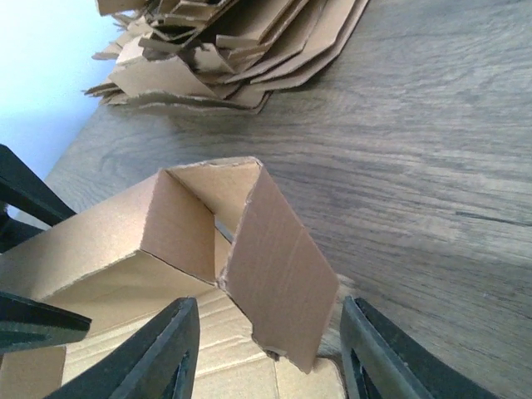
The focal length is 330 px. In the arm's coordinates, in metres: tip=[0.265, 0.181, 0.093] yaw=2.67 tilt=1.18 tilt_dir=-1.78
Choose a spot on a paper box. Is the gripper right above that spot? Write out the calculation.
Paper box: at (146, 248)
Where the gripper would land: (365, 366)
Error right in the image ≈ -0.041 m
Error up in the image ≈ 0.026 m
Image right, in the arm's axes = (cos(yaw), sin(yaw)) = (cos(2.67), sin(2.67)) = (-0.891, 0.454)
Image up, in the arm's axes = (-sin(yaw), cos(yaw)) = (-0.454, -0.891)
Move = error right × image right + error up × image up = -0.041 × (-0.891, 0.454) + 0.026 × (-0.454, -0.891) = (0.025, -0.042) m
Goal = tip + move = (0.265, 0.181) + (0.025, -0.042) = (0.290, 0.139) m
Distance to move = √(0.025² + (-0.042)²) = 0.049 m
Lined up (within 0.02 m)? 0.049 ≥ 0.02, so no
